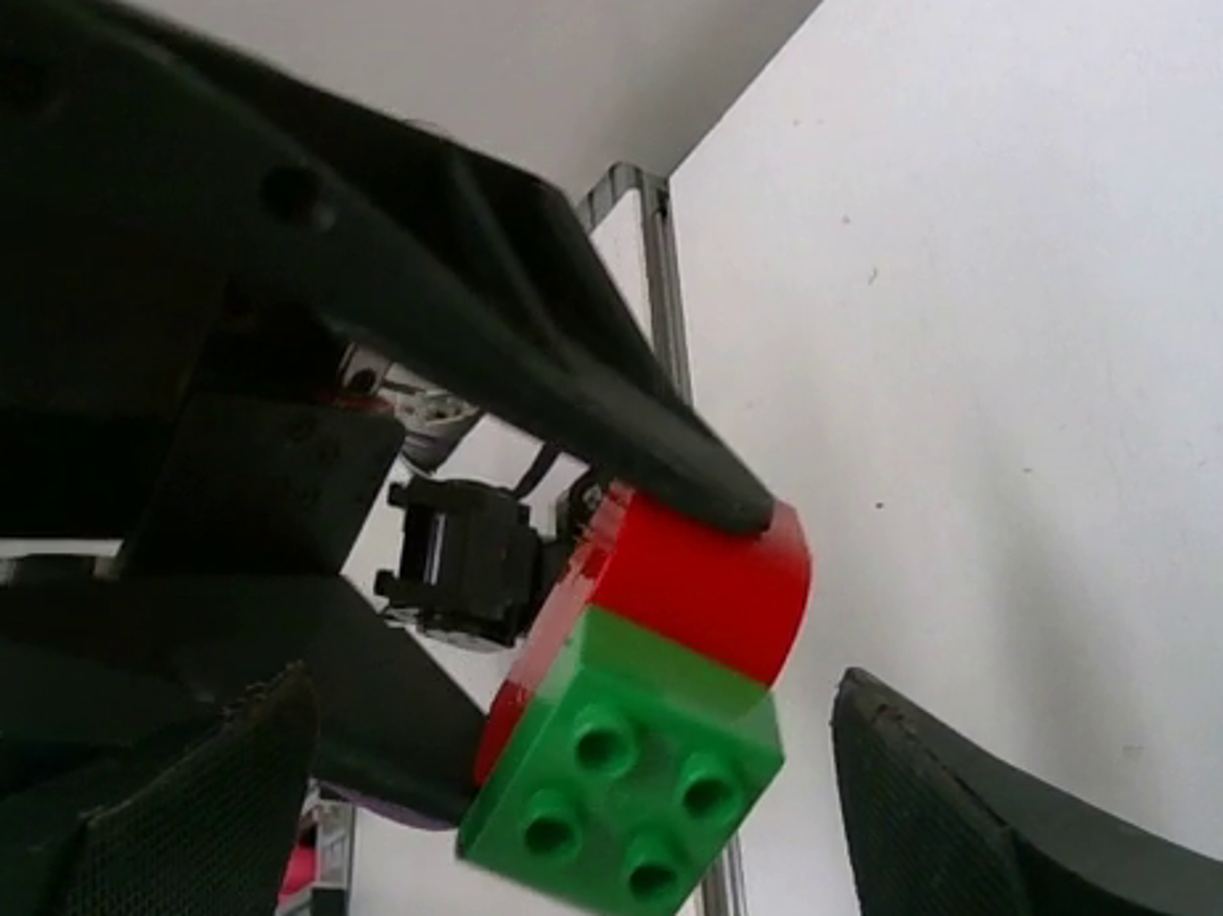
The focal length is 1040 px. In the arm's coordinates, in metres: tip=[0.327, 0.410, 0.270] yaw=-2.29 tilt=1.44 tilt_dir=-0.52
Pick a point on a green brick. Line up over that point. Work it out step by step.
Green brick: at (644, 750)
Where the gripper would land: (573, 684)
Error right in the picture ≈ 0.011 m
Error up in the picture ≈ -0.011 m
Picture right, in the arm's axes = (cos(yaw), sin(yaw)) = (cos(-2.29), sin(-2.29)) = (-0.659, -0.752)
Picture up, in the arm's axes = (-sin(yaw), cos(yaw)) = (0.752, -0.659)
Move = error right × picture right + error up × picture up = 0.011 × (-0.659, -0.752) + (-0.011) × (0.752, -0.659) = (-0.016, -0.001) m
Goal = tip + move = (0.327, 0.410) + (-0.016, -0.001) = (0.311, 0.409) m
Distance to move = √((-0.016)² + (-0.001)²) = 0.016 m
Lined up before moving (within 0.02 m)? 0.016 < 0.02, so yes
